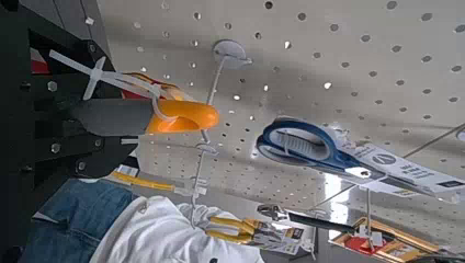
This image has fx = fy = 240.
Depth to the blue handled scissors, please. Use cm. around 20.1 cm
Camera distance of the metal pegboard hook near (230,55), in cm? around 23.9 cm
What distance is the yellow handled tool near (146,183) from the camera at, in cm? around 35.3 cm
